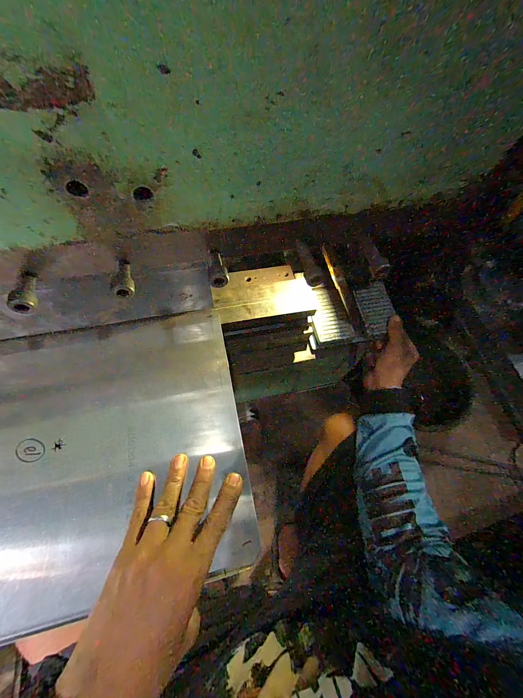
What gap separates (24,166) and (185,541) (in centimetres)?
28.4

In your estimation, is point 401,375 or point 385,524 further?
point 401,375

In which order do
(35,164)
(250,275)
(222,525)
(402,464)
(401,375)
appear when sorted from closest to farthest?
(35,164) → (222,525) → (402,464) → (401,375) → (250,275)

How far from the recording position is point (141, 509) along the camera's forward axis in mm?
253

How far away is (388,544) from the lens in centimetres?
34.6

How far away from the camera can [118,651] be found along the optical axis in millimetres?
171

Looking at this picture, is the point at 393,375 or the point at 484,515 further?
the point at 393,375

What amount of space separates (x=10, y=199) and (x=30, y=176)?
0.91 inches

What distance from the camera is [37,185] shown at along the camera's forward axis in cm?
15.8

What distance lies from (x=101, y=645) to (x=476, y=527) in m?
0.425

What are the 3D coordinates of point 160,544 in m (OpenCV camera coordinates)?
(-0.084, 0.162, 0.219)

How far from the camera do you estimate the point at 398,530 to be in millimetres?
344

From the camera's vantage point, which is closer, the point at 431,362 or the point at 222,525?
the point at 222,525

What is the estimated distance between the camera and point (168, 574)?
200 mm

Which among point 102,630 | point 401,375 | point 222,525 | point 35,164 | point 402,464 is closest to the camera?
point 35,164

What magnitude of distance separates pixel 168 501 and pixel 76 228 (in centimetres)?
24.3

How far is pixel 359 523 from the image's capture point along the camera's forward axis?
0.386m

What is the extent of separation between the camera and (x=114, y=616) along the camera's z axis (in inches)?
7.19

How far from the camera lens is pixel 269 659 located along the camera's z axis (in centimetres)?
30.5

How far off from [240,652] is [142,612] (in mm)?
274

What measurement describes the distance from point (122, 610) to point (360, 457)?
34.9 centimetres

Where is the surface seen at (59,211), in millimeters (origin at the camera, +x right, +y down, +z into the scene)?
(-134, -91, 175)

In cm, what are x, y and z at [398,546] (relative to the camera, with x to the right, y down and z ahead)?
(17.3, 25.0, 33.5)
